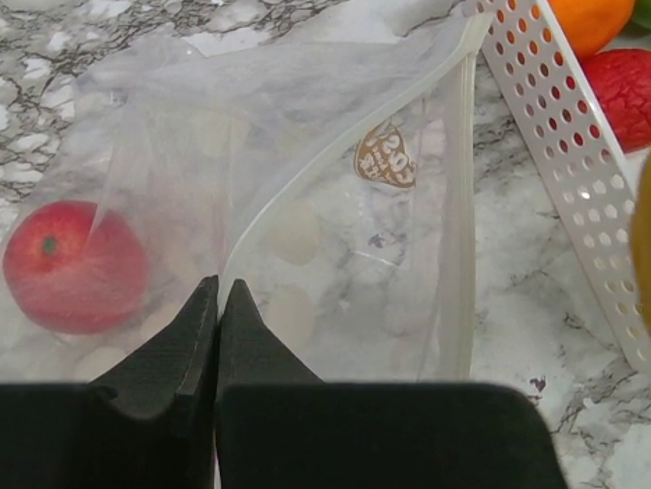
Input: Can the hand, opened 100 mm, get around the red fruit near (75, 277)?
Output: yep
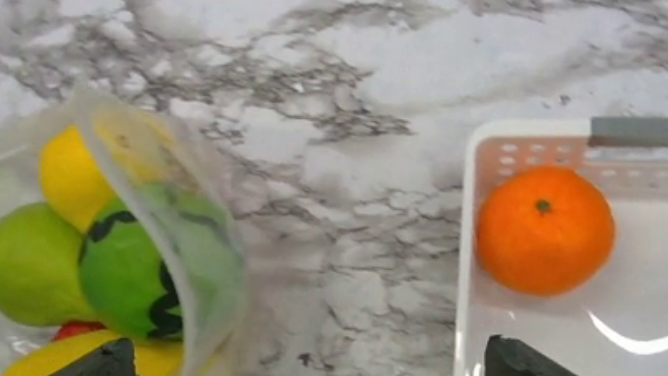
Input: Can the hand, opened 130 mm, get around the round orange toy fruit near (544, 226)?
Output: yep
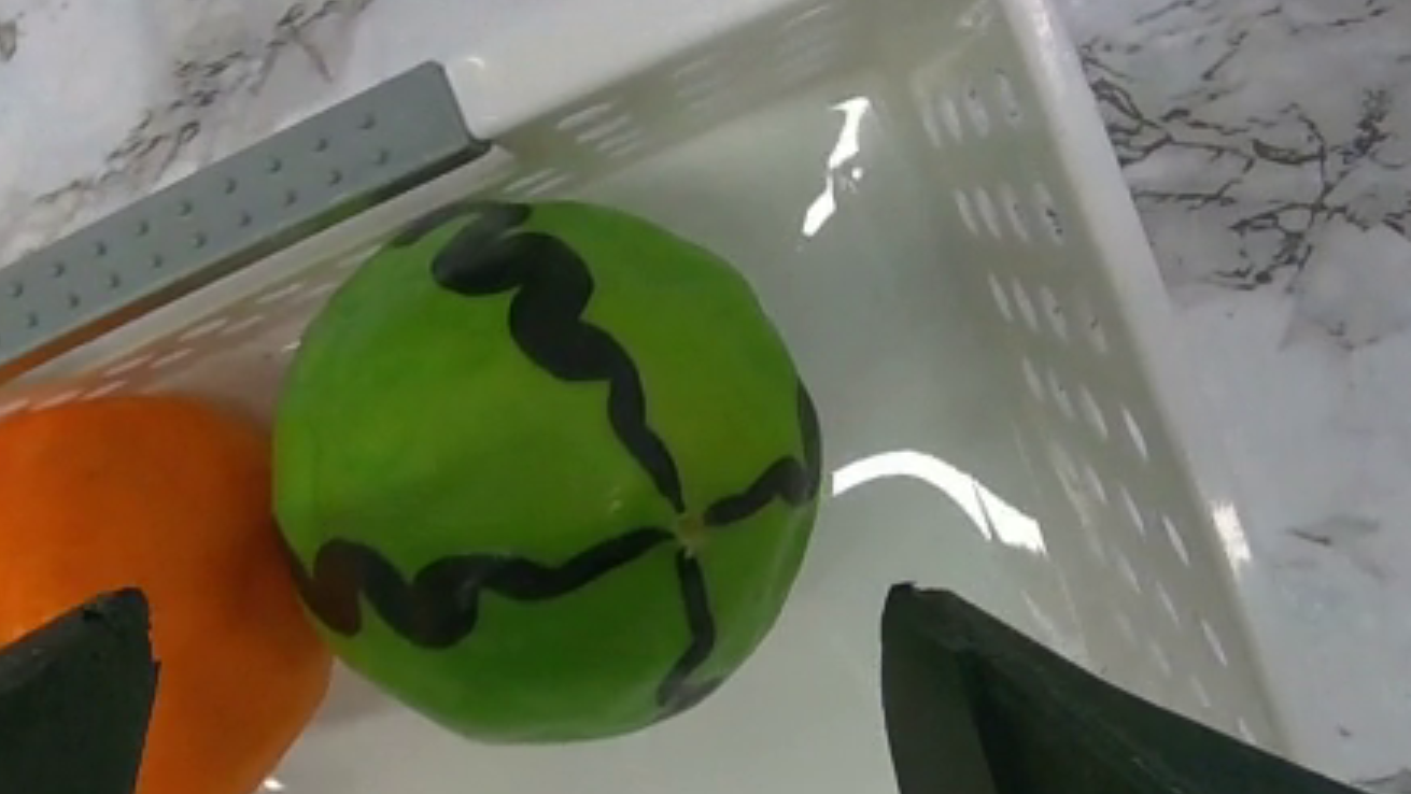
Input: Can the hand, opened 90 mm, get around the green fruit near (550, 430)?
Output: yep
